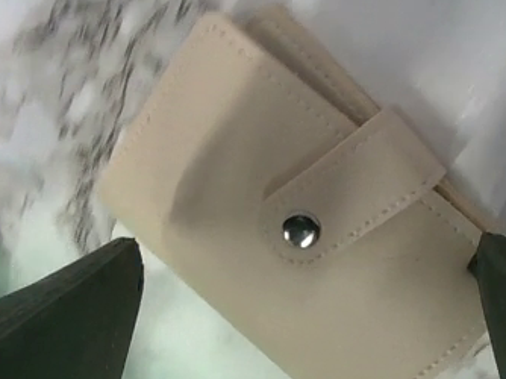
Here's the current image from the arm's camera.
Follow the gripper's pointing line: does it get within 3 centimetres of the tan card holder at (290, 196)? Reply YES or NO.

YES

